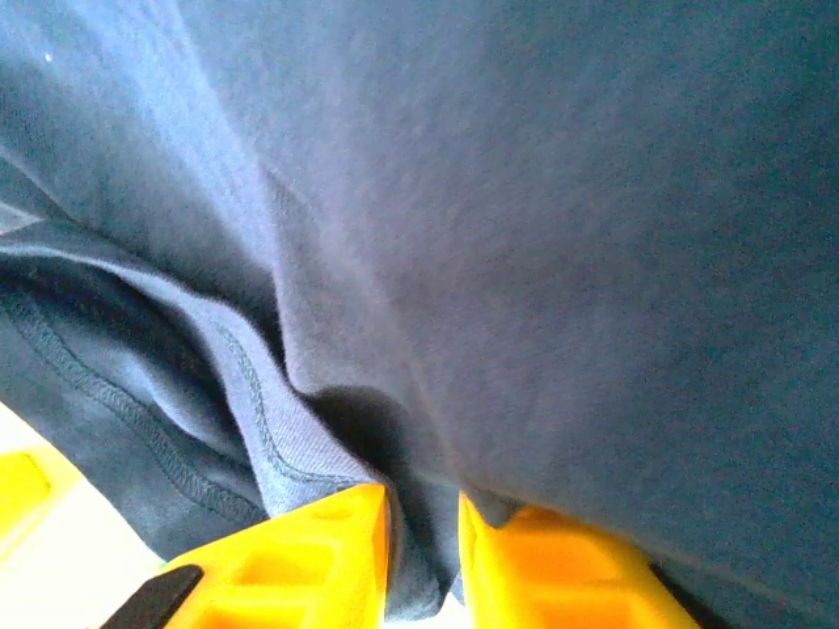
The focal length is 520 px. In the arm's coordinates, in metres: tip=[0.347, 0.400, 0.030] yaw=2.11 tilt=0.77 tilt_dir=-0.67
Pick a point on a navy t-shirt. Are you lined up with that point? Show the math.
Navy t-shirt: pixel (551, 236)
Spot straight below the gripper: (442, 488)
Error right in the image ≈ 0.010 m
Error up in the image ≈ 0.056 m
Image right, in the arm's axes = (cos(yaw), sin(yaw)) = (cos(2.11), sin(2.11)) = (-0.513, 0.858)
Image up, in the arm's axes = (-sin(yaw), cos(yaw)) = (-0.858, -0.513)
Move = error right * image right + error up * image up = 0.010 * (-0.513, 0.858) + 0.056 * (-0.858, -0.513) = (-0.053, -0.020) m
Target = tip + move = (0.347, 0.400) + (-0.053, -0.020) = (0.294, 0.380) m
Length of the move = sqrt((-0.053)^2 + (-0.020)^2) = 0.057 m
Lined up (within 0.02 m)? 0.057 >= 0.02, so no
